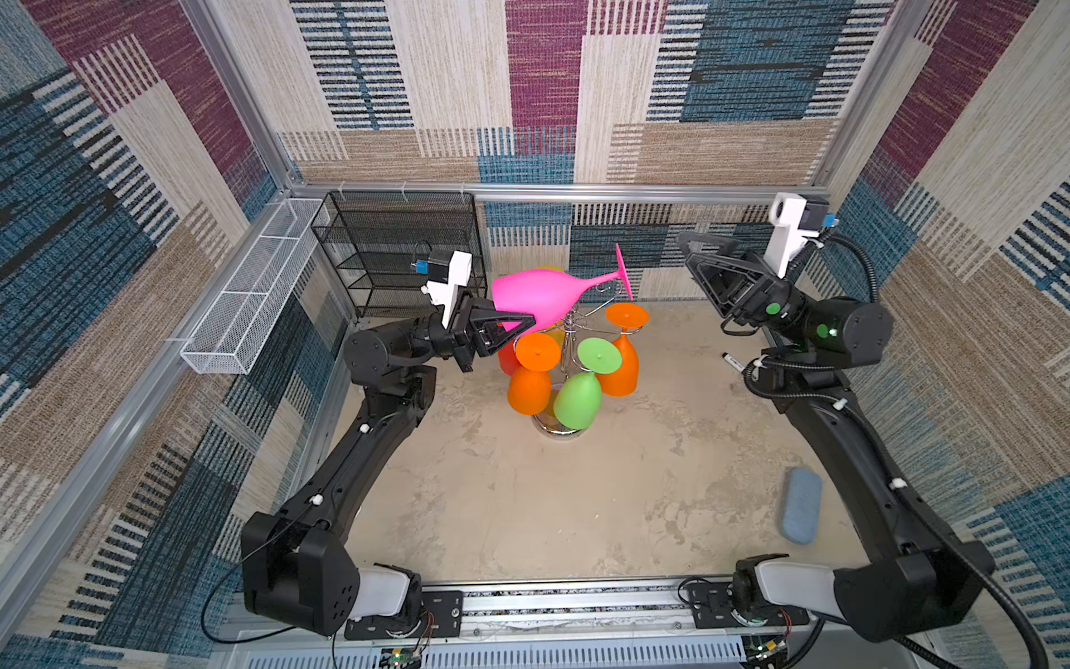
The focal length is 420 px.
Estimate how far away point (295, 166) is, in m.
0.927
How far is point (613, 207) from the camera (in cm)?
104.5
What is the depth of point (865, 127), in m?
0.856
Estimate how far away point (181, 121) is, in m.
0.680
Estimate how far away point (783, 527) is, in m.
0.823
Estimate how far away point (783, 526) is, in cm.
82.3
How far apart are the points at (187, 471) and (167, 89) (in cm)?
59.9
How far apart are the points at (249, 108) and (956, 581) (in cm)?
122.3
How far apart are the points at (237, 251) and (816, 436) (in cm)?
98.3
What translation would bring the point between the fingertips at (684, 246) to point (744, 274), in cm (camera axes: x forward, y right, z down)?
-4.4, 5.0, 4.0
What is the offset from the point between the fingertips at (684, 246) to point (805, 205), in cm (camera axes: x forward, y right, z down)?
-5.5, 10.8, -2.9
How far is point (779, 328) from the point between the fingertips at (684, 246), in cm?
15.6
